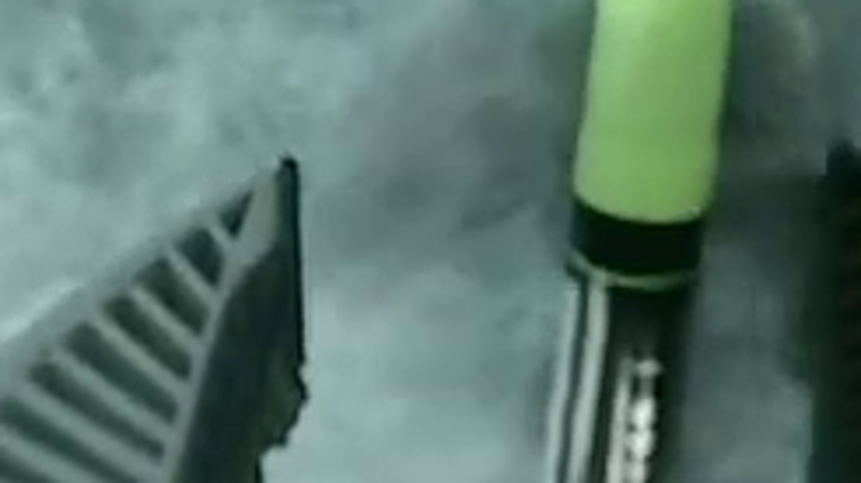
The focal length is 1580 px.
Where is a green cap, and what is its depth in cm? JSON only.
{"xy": [663, 43], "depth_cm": 11.7}
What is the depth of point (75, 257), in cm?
13.2
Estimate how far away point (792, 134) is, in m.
0.123
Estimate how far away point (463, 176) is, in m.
0.125
